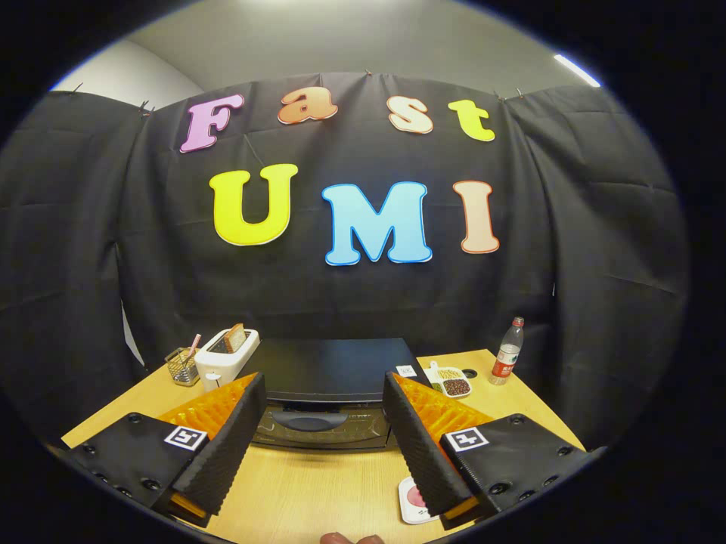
Operator: The shut oven seen at x=325, y=394 — depth? [cm]
Robot: 33.4 cm.
Operator: From the camera, how far is the black cloth wall seen at x=325, y=287? [cm]
Robot: 76.9 cm.
Operator: If I'm looking through this camera, how far away is the point at x=370, y=243? [cm]
Robot: 76.5 cm.
Operator: Which has the lower depth value, the point at x=137, y=201 or the point at x=210, y=409?
Robot: The point at x=210, y=409.
Operator: Not the pixel distance, the real one: how far is the shut oven seen at x=325, y=394 from the black cloth wall seen at x=325, y=287? [cm]
Robot: 46.9 cm.
Operator: how far apart the point at x=177, y=315 and the point at x=137, y=201
[cm]
Robot: 58.6 cm.
